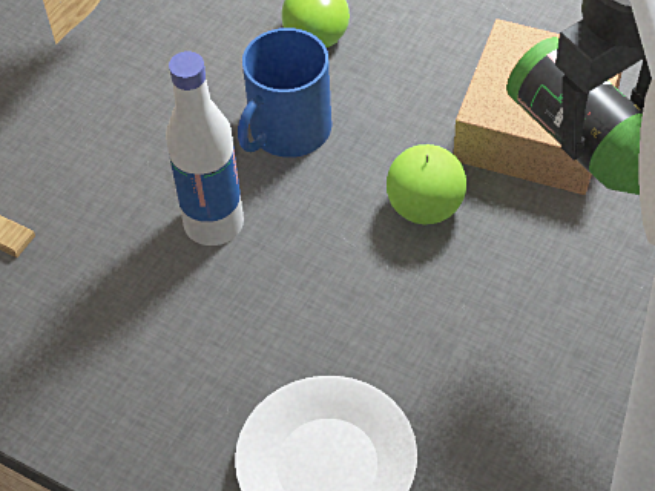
(1) Camera-to-spot at pixel column 494, row 91 range, in feet? Tell me briefly.
Solution: 4.6 ft or so.
(2) Guess how far the bottle at column 201, row 157 is from the lens. In feet, please. Tell me briefly.
Solution: Estimated at 4.2 ft.
(3) Estimate the distance between the camera and the mug at column 286, row 111. In feet, please. Tell me briefly.
Solution: Approximately 4.6 ft.
(4) I'd like the distance from the camera to the plate at column 325, row 458. In feet, please. Tell me briefly.
Solution: 4.1 ft, roughly.
(5) i need the depth for the spot at pixel column 68, row 442
In feet, please. Answer in a sentence.
Solution: I'd say 4.2 ft.
(6) How far from the camera would you say the spot at pixel column 632, row 229 is, in feet? Tell me briefly.
Solution: About 4.5 ft.
(7) How far back from the lens is the spot at pixel column 215, row 286, in feet? Tell me briefly.
Solution: Close to 4.5 ft.
(8) Camera-to-spot at pixel column 75, row 16 range, in feet? Answer in a sentence.
Solution: I'd say 4.6 ft.
